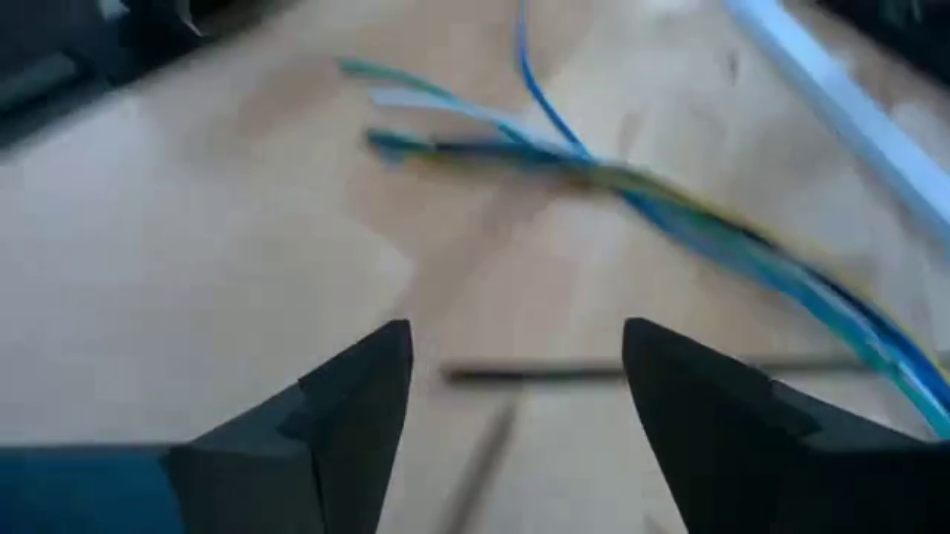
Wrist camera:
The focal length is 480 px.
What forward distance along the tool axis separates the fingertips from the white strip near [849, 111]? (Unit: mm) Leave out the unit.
247
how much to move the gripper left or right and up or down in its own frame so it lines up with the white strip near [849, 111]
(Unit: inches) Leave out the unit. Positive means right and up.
[9.7, 1.6]
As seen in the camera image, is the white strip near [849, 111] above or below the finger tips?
above
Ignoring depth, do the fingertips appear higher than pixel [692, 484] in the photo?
yes
